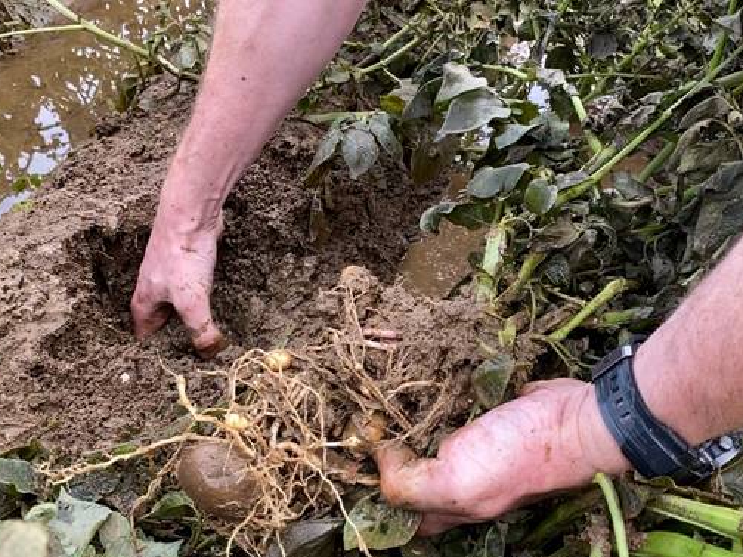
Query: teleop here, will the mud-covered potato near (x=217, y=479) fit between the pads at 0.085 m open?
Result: yes
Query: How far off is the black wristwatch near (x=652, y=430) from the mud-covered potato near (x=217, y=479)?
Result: 0.232 m
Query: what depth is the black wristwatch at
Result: 0.667 m
